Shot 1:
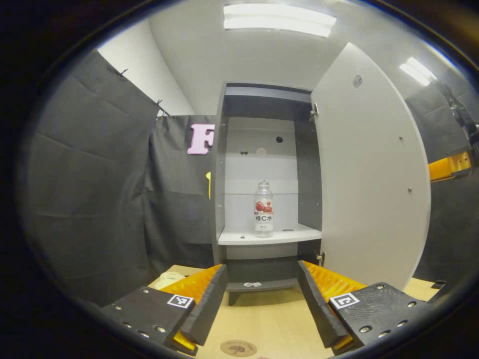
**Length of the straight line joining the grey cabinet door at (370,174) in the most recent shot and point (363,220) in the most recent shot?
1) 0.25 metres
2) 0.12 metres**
2

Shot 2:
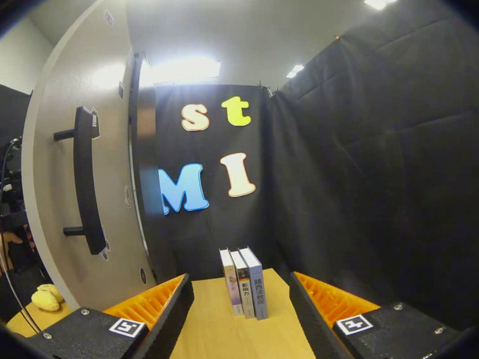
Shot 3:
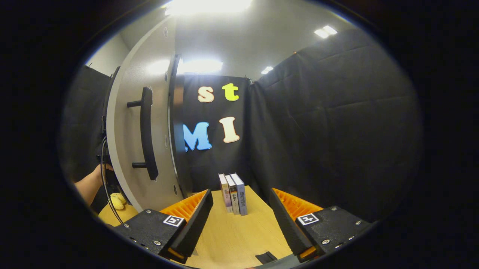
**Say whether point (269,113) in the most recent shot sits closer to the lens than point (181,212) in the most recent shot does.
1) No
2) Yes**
1

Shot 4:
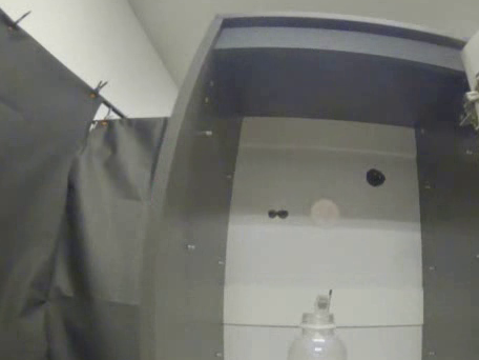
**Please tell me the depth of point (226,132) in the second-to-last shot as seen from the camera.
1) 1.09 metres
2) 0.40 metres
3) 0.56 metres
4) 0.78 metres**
1

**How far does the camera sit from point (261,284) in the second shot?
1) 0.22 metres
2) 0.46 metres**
2

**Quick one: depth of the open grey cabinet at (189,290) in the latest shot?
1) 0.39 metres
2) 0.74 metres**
1

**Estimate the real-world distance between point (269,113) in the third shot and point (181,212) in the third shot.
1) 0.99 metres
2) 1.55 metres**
1

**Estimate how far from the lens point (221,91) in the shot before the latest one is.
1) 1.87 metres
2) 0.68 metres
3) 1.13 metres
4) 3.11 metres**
3

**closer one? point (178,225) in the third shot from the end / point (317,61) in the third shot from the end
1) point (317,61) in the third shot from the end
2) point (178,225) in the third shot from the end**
1

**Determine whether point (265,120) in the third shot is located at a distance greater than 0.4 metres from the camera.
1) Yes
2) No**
1

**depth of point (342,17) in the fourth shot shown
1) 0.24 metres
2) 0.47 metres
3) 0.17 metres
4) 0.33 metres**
2

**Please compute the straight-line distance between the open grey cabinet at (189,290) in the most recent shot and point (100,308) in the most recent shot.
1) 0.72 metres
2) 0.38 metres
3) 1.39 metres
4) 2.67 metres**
1

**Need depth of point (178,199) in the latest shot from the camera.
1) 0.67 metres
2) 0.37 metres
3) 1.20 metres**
2

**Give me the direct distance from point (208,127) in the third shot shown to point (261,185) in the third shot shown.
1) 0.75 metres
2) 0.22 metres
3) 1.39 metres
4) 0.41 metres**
1

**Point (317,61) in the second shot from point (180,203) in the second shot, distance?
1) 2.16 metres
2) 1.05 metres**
2

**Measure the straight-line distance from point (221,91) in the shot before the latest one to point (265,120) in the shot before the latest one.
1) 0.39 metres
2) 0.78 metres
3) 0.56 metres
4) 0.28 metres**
3

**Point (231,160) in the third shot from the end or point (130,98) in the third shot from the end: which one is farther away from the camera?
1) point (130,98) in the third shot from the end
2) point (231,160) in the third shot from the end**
2

